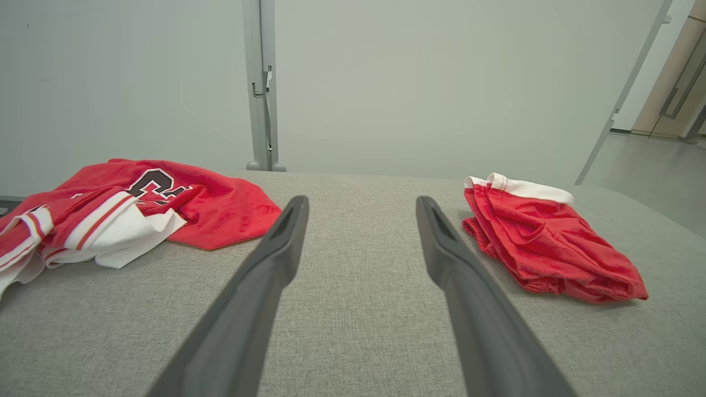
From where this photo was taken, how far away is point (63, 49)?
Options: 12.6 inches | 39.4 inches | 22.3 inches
22.3 inches

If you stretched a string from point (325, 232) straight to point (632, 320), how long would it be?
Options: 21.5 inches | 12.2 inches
12.2 inches

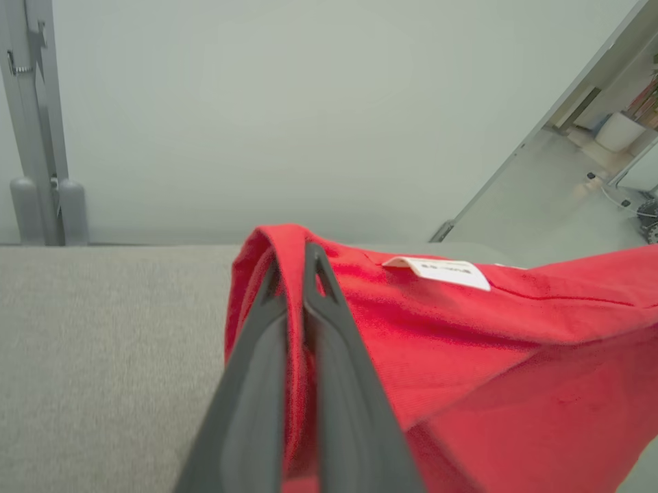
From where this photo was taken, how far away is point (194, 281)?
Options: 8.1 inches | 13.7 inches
13.7 inches

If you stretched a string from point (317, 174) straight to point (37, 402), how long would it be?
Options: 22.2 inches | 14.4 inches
22.2 inches

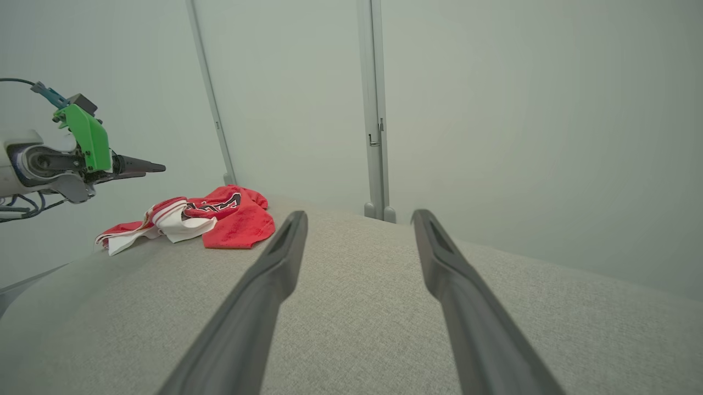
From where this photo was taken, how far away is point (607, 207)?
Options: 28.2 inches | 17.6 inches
17.6 inches

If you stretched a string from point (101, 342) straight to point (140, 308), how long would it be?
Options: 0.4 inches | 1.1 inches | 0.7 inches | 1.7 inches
1.7 inches

